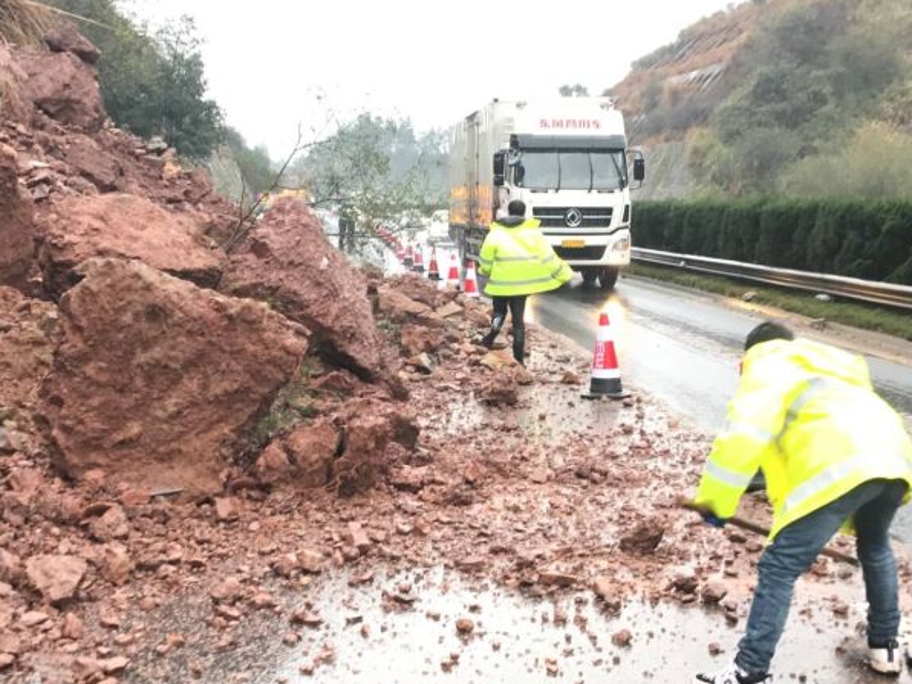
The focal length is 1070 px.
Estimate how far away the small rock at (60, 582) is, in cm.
477.0
